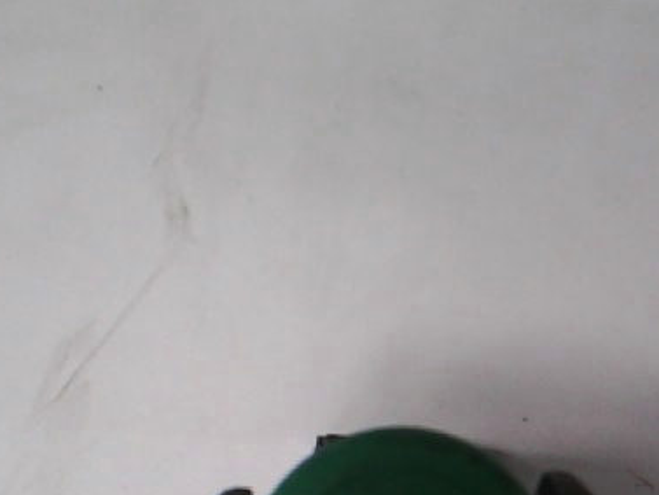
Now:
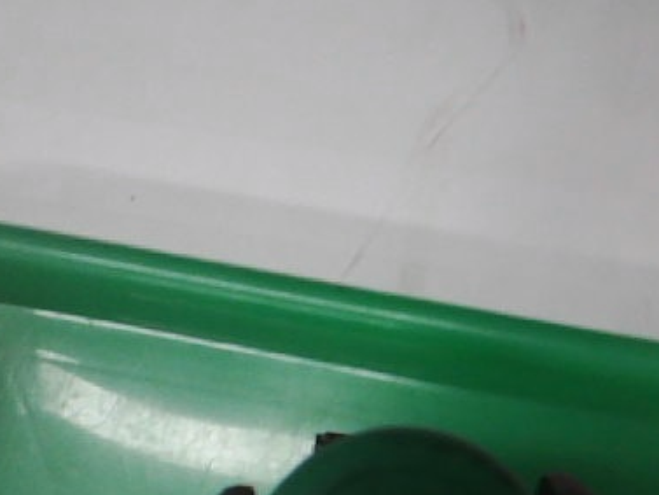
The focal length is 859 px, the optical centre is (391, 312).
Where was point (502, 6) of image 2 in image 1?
[156, 184]
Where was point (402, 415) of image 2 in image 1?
out of view
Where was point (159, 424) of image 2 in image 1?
out of view
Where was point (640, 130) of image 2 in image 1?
[355, 345]
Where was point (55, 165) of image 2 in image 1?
out of view
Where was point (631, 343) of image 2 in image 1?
out of view
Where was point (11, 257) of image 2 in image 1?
out of view
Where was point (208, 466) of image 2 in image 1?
out of view
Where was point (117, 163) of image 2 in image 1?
out of view
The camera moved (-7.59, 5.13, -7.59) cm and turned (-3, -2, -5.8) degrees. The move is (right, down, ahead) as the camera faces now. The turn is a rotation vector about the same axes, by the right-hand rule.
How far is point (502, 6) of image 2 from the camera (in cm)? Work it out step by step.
Match in image 1: (156, 184)
Lens distortion: small
With the camera's turn undone = (156, 184) rotated by (3, 2, 5.8) degrees = (202, 117)
Parallax in x = 202 − 502 = -300 px
Pixels from centre = 202 − 391 = -189 px
Depth = (focal length × move right − pixels from centre × move ahead) ÷ parallax = (859 × (-7.59) − (-189) × (-7.59)) ÷ (-300) = (-6519.81 − 1434.51) ÷ (-300) = -7954.32 ÷ (-300) = 26.5 cm
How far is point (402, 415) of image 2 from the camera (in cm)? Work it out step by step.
Match in image 1: out of view, so can't triangulate
Depth by eye ≈ 25.0 cm
